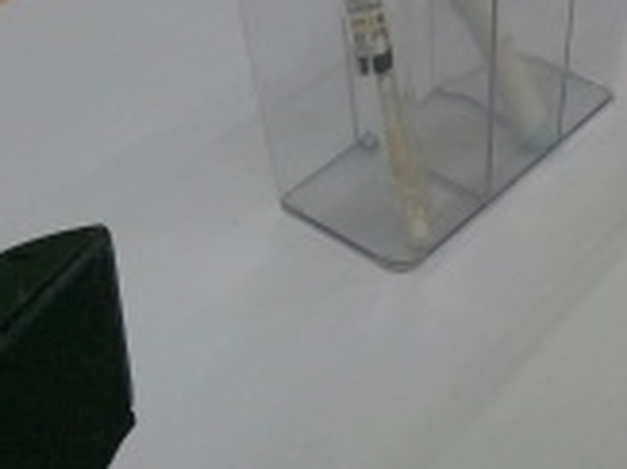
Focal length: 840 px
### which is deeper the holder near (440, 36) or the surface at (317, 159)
The surface at (317, 159)

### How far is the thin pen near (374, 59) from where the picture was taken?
21.1 centimeters

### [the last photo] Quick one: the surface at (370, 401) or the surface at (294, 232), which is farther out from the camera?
The surface at (294, 232)

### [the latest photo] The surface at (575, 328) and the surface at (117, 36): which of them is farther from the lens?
The surface at (117, 36)

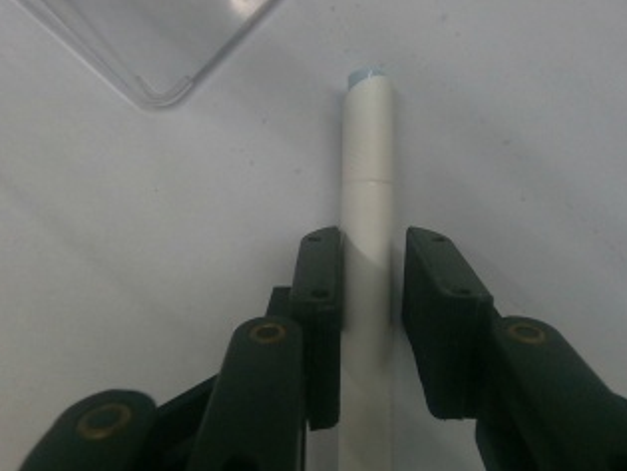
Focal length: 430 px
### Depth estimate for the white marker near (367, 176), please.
9.7 centimeters

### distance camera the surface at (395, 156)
11.6 centimeters

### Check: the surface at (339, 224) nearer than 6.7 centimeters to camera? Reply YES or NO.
NO

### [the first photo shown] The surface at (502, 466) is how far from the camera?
20.2 centimeters

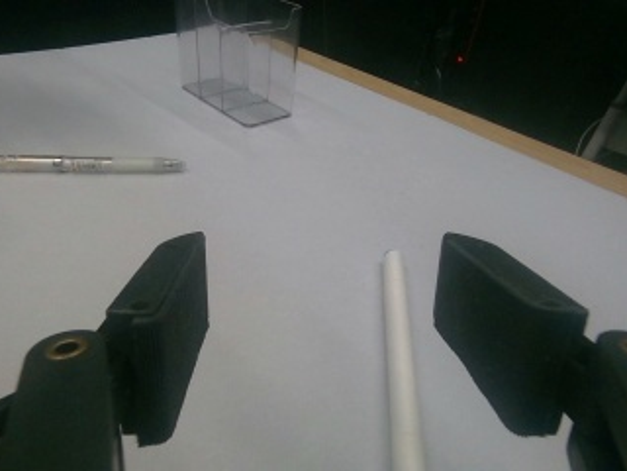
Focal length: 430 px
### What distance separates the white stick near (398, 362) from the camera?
20.7 centimeters

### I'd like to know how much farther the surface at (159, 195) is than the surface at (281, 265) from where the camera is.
4.0 centimeters

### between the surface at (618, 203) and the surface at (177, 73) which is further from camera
The surface at (177, 73)

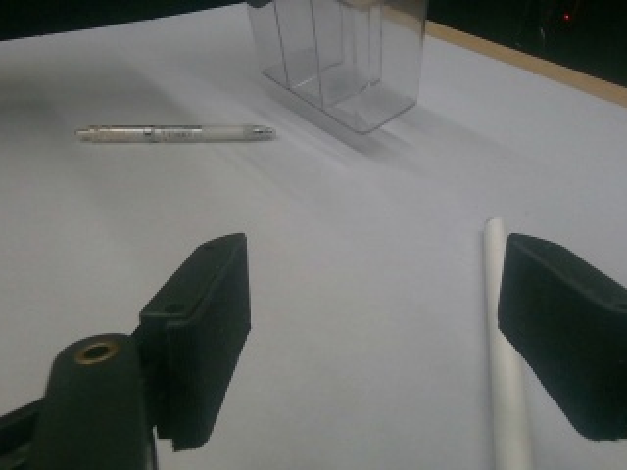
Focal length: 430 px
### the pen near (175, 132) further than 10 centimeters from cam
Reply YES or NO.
YES

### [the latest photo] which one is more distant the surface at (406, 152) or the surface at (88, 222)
The surface at (406, 152)

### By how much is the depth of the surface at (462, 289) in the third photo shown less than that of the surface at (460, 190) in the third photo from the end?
2.4 centimeters

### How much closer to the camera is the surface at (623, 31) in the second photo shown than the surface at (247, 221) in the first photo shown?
16.6 centimeters

